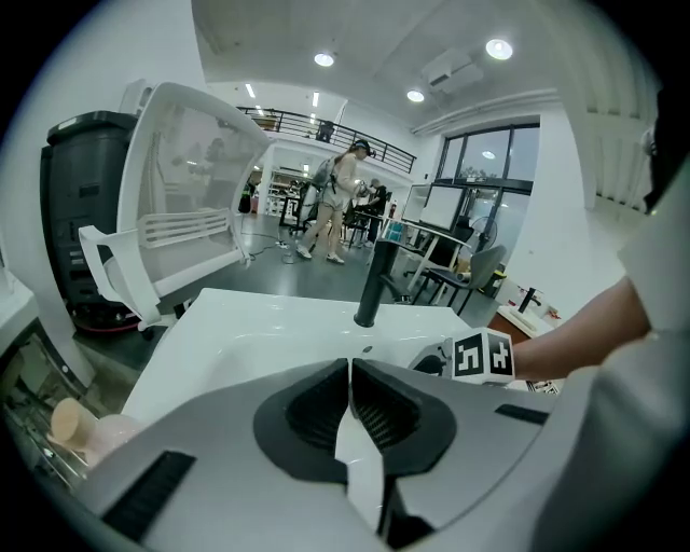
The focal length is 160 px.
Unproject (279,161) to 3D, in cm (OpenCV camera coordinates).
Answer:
(-227.1, -392.8, 447.3)

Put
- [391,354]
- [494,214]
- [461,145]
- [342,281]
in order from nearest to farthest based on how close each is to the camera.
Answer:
[391,354] < [342,281] < [494,214] < [461,145]

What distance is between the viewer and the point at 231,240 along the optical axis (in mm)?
563

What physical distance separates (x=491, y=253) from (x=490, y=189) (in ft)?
13.242

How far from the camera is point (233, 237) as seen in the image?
575 mm

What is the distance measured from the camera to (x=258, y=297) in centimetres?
31.8

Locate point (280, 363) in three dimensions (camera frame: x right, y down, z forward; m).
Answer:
(-0.121, 0.151, 0.261)

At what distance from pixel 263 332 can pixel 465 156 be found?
20.786 ft

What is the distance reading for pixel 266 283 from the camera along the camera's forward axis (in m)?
1.338

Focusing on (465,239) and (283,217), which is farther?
(283,217)

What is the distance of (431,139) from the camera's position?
14.524 ft

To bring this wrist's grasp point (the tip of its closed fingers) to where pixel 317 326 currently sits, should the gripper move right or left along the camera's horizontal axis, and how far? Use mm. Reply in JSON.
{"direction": "left", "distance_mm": 67}

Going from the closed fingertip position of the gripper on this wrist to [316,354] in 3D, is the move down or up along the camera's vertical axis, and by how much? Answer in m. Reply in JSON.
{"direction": "down", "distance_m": 0.082}

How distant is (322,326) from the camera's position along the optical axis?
1.004ft

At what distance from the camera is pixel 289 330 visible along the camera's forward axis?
275 millimetres

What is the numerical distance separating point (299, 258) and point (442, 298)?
194.1 cm

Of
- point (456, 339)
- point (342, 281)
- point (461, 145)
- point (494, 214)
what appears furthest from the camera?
point (461, 145)

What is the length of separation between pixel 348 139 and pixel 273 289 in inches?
225.73

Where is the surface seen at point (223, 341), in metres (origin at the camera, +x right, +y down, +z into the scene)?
(-0.196, 0.097, 0.211)

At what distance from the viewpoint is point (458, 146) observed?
3.789 metres

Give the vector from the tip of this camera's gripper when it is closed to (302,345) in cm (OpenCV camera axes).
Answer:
(-8.8, 6.1, 15.6)

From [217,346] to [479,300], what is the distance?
3358 mm

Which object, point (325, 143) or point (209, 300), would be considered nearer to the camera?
point (209, 300)

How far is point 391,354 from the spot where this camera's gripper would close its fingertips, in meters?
0.263

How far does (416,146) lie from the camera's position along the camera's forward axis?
16.503 feet

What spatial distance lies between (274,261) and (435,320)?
1.756 metres

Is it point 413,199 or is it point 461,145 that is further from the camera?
point 461,145
